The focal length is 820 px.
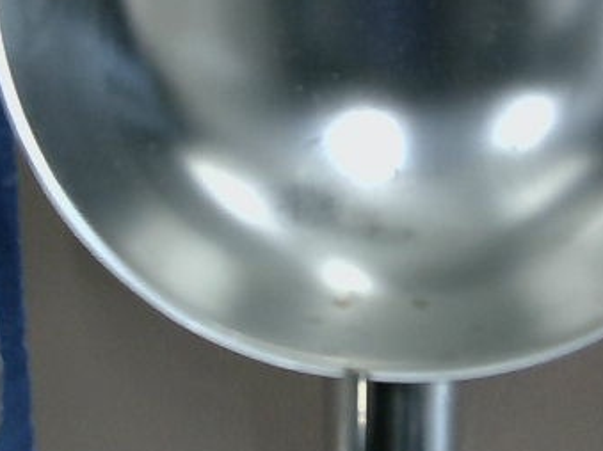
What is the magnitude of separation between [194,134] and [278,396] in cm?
6.2

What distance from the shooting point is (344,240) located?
12.9 cm

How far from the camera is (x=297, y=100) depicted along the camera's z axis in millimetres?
134

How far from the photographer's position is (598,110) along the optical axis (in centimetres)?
13.1

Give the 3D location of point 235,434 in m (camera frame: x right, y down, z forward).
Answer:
(-0.013, 0.042, 0.169)

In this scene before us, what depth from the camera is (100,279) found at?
16.0cm

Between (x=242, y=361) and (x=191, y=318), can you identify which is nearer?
(x=191, y=318)

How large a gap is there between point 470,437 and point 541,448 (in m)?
0.01

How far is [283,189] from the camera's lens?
0.13 m

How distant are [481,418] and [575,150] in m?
0.06

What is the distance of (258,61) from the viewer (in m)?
0.13

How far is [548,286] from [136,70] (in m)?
0.07

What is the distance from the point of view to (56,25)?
12.3 centimetres

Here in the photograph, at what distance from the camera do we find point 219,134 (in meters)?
0.13

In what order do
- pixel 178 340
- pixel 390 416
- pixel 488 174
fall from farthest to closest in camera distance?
pixel 178 340, pixel 488 174, pixel 390 416

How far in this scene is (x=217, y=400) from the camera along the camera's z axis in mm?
167

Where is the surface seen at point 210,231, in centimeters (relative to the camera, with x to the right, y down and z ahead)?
(-1.4, 0.1, 12.7)

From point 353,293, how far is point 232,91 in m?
0.04

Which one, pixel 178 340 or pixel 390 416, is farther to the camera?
pixel 178 340

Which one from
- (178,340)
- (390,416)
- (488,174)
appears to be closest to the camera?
(390,416)

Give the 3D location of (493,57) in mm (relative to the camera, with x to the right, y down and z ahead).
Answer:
(31, -27, 133)

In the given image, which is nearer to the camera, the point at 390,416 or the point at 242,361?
the point at 390,416

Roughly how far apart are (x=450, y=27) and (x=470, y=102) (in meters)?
0.01
